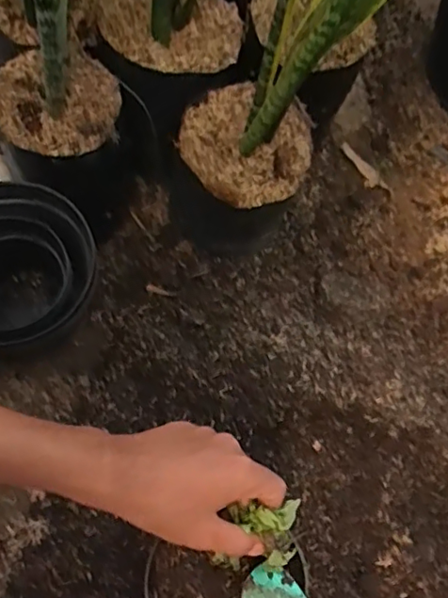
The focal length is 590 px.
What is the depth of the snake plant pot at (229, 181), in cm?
71.0
